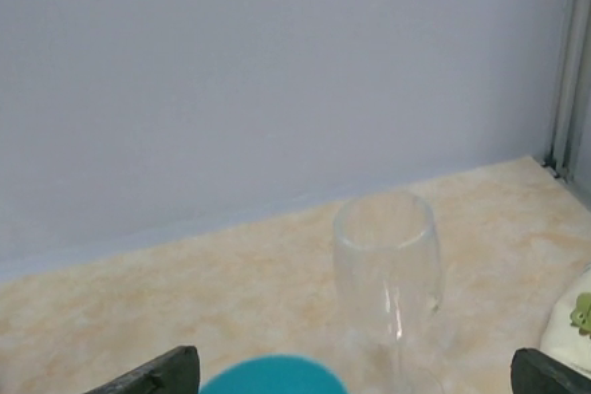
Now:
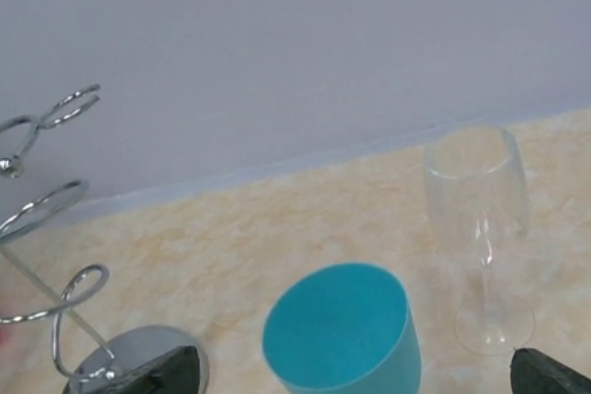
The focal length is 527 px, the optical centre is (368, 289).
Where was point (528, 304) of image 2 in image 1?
[433, 374]
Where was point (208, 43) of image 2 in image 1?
[38, 101]
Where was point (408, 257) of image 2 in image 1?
[296, 335]
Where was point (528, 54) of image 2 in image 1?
[393, 123]
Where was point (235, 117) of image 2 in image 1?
[74, 186]
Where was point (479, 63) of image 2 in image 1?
[346, 131]
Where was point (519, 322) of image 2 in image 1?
out of view
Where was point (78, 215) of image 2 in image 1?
out of view
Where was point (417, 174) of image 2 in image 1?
[292, 244]
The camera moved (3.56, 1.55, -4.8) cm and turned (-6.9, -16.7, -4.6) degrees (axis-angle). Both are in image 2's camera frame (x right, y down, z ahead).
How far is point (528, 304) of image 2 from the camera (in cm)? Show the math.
Same point in image 1: (433, 374)
Lens distortion: small
Corrected for the turn = (433, 374) rotated by (6.9, 16.7, 4.6) degrees = (592, 325)
Disparity in x = 592 − 528 = 64 px
Pixels from centre = 592 − 368 = 224 px
Depth = (focal length × move right − pixels from centre × move ahead) ÷ disparity = (527 × 3.56 − 224 × (-4.8)) ÷ 64 = (1876.12 − (-1075.2)) ÷ 64 = 2951.32 ÷ 64 = 46.1 cm
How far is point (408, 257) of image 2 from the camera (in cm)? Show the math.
Same point in image 1: (296, 335)
Lens distortion: small
Corrected for the turn = (296, 335) rotated by (6.9, 16.7, 4.6) degrees = (450, 271)
Disparity in x = 450 − 408 = 42 px
Pixels from centre = 450 − 368 = 82 px
Depth = (focal length × move right − pixels from centre × move ahead) ÷ disparity = (527 × 3.56 − 82 × (-4.8)) ÷ 42 = (1876.12 − (-393.6)) ÷ 42 = 2269.72 ÷ 42 = 54.0 cm
